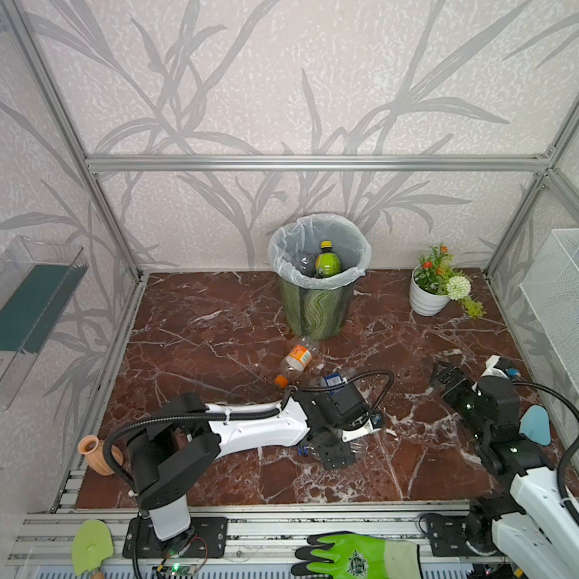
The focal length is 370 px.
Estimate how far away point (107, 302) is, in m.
1.12
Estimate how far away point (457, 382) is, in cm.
73.7
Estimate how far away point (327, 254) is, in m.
1.01
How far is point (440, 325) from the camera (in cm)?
110.1
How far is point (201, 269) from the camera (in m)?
1.26
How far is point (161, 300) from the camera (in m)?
1.16
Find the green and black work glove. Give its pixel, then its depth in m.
(347, 563), 0.709 m
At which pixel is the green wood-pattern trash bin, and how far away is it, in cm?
(315, 315), 96.2 cm
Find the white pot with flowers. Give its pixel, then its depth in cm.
(436, 280), 102.9 cm
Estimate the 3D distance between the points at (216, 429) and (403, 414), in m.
0.59
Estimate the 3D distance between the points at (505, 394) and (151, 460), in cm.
54.7
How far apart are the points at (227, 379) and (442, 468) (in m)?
0.56
